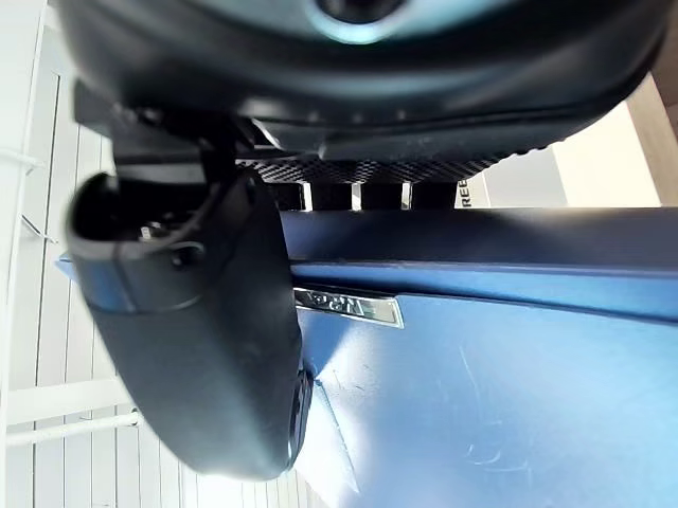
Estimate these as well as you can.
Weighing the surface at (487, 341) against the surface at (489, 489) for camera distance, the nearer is the surface at (487, 341).
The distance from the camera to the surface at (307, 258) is 8.1 centimetres.
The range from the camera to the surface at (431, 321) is 7.0 centimetres.
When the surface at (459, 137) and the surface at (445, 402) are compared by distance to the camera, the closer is the surface at (459, 137).
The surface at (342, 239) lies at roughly 8.3 centimetres from the camera.
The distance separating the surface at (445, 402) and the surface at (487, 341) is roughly 2.4 centimetres.
